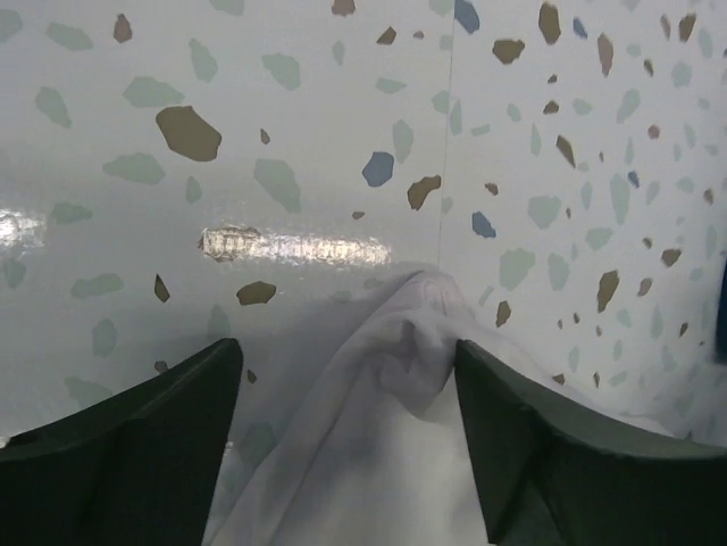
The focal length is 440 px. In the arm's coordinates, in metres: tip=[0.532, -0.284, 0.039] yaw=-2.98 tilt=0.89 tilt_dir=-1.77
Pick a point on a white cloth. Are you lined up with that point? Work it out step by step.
White cloth: pixel (369, 466)
Where the gripper would land if lowered straight down: (321, 338)
Error right in the picture ≈ 0.012 m
Error up in the picture ≈ -0.045 m
Picture right, in the arm's axes = (cos(yaw), sin(yaw)) = (cos(-2.98), sin(-2.98)) = (-0.987, -0.161)
Picture up, in the arm's axes = (-sin(yaw), cos(yaw)) = (0.161, -0.987)
Move = error right * picture right + error up * picture up = 0.012 * (-0.987, -0.161) + (-0.045) * (0.161, -0.987) = (-0.019, 0.042) m
New position = tip + move = (0.532, -0.284) + (-0.019, 0.042) = (0.513, -0.242) m
Length of the move = sqrt((-0.019)^2 + 0.042^2) = 0.046 m
Lined up (within 0.02 m)? 0.046 >= 0.02, so no
